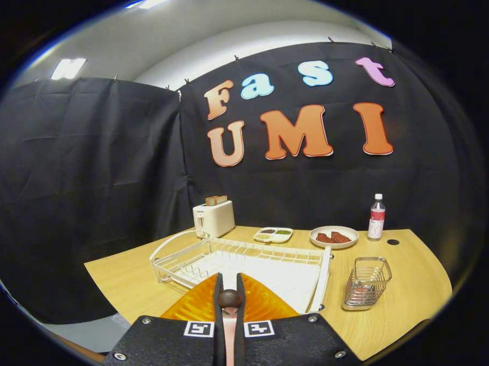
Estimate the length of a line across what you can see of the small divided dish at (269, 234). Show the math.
True span ≈ 14.7 cm
Edge pixels: (255, 233), (291, 236)
Apparent span = √((291 − 255)² + (236 − 233)²) = 36 px
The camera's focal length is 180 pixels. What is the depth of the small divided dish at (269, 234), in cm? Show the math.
Distance from the camera = focal length × true span / apparent span = 180 × 14.7 / 36 = 73.5 cm
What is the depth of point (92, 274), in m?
0.400
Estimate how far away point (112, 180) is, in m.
0.865
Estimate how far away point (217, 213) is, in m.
0.720
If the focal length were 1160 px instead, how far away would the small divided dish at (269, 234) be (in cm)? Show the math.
Distance from the camera = focal length × true span / apparent span = 1160 × 14.7 / 36 = 473.7 cm
